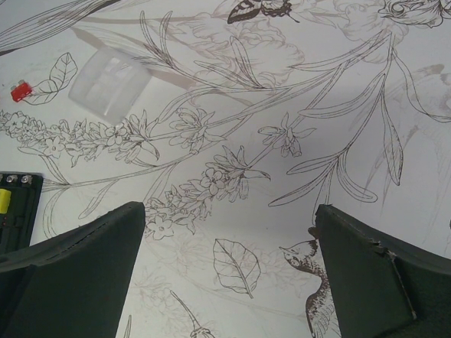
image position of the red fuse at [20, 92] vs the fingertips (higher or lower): Higher.
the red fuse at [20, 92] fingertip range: 27 cm.
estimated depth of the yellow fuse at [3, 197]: 24 cm.
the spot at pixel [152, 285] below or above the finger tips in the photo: Below.
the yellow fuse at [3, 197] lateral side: Left.
